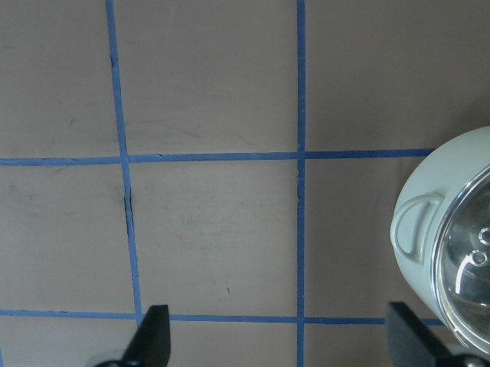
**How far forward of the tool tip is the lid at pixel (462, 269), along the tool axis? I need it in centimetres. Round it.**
25 centimetres

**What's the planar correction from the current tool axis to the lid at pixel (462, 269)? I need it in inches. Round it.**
right by 9 inches, then down by 3 inches

